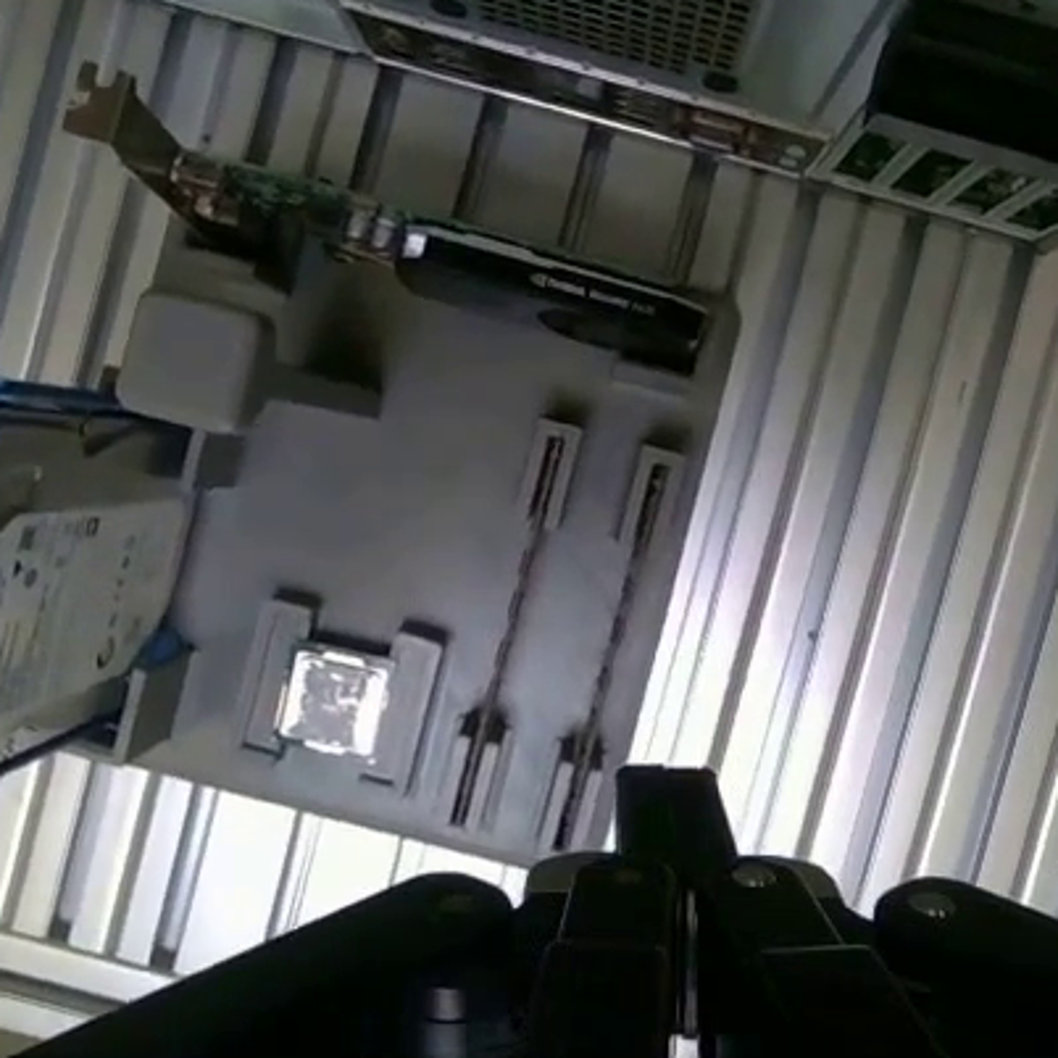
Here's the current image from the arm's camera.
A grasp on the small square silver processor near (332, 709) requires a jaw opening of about 3.6 cm.
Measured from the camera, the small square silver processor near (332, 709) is 35.9 cm away.
